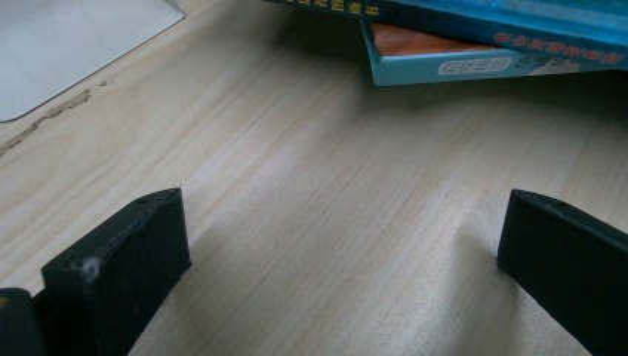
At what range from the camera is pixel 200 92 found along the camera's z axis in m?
0.125

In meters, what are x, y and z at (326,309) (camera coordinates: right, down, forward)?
(0.004, 0.037, 0.091)

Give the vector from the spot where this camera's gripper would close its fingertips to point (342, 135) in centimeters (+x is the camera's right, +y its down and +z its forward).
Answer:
(0.1, -2.3, 0.3)

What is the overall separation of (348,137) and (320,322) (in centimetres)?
6.2

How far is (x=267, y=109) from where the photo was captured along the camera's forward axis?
12.2 cm

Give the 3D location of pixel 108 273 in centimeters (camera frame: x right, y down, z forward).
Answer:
(-3.6, 1.7, 5.6)

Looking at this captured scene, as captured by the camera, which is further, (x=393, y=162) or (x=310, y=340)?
(x=393, y=162)

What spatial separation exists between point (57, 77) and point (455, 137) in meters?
0.157

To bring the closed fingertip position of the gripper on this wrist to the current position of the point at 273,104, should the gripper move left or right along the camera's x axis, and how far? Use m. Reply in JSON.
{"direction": "left", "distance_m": 0.025}

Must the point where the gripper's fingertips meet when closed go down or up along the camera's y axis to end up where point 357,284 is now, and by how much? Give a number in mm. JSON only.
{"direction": "down", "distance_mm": 23}

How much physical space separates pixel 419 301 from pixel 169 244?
0.069 metres

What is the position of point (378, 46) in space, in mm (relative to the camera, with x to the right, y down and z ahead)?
(17, -35, 86)

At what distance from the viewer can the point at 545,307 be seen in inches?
2.88

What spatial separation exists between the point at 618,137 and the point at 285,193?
124 mm

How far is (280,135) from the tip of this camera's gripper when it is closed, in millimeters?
32

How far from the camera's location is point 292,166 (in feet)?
0.364

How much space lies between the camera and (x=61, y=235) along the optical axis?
0.099 metres

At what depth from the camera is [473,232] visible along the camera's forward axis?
0.332 ft

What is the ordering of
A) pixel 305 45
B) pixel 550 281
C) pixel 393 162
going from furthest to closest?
pixel 305 45, pixel 393 162, pixel 550 281

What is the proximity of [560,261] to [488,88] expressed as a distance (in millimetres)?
81

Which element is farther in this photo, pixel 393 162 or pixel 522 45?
pixel 393 162

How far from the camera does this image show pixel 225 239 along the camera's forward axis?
99 millimetres

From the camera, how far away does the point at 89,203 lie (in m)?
0.104

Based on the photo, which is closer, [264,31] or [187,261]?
[187,261]

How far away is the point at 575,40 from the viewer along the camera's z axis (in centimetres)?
8.2

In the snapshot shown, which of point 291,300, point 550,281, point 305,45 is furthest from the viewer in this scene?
point 305,45

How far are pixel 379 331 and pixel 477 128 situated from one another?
0.080 meters
